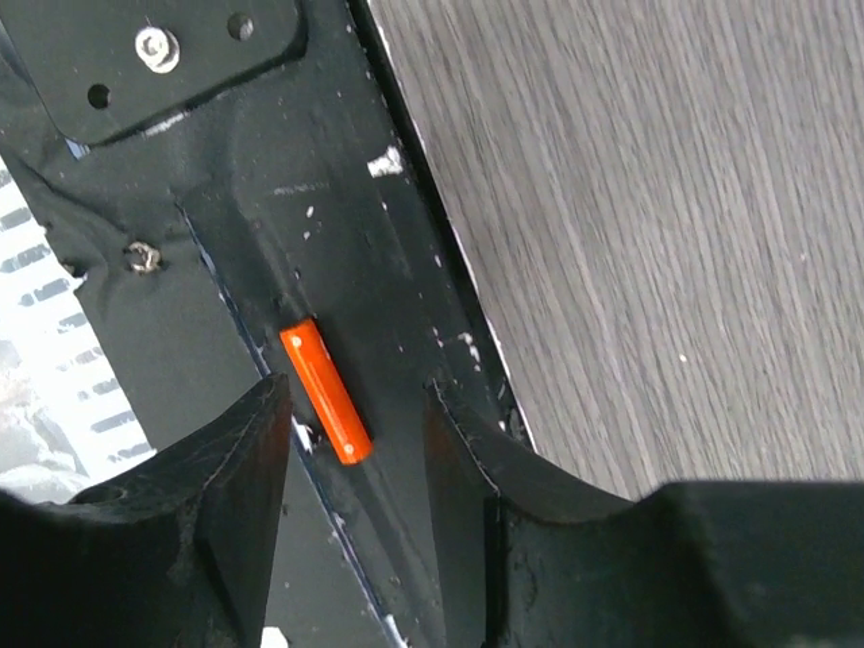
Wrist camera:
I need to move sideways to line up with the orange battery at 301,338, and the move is 15 mm left.
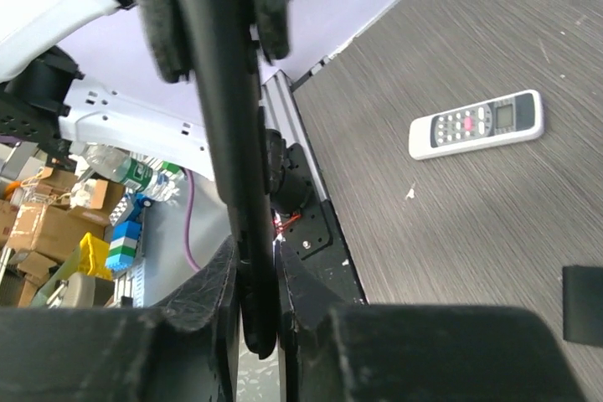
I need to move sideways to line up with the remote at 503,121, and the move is 248 mm right.
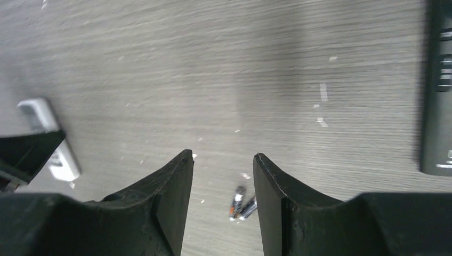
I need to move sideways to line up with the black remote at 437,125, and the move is 140 mm right.
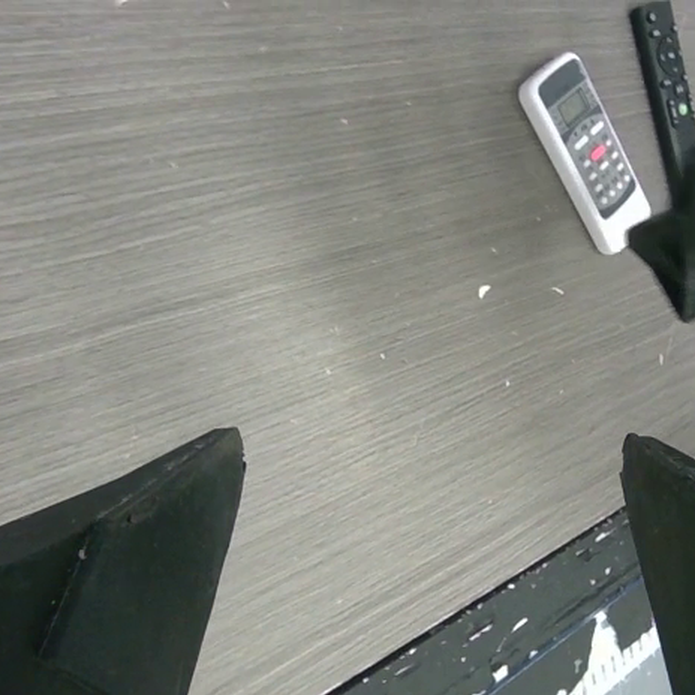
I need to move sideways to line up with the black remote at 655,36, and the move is 163 mm right.
